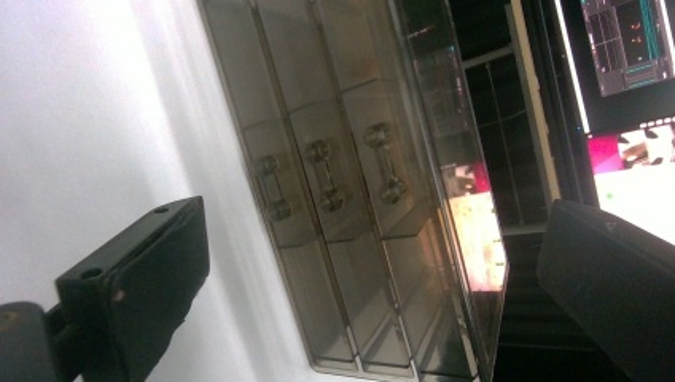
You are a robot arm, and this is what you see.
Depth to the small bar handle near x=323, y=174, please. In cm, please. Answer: About 17.5 centimeters.
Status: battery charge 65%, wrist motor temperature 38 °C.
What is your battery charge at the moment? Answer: My battery charge is 65%.
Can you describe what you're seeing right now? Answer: I see a translucent, smoky-looking drawer unit with handles on a white surface, with my dark gripper fingers at the edges and lit screens in the background.
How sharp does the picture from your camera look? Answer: Slightly soft and grainy.
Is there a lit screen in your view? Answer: Yes, on the right side.
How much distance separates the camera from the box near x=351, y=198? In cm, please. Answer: About 17.2 centimeters.
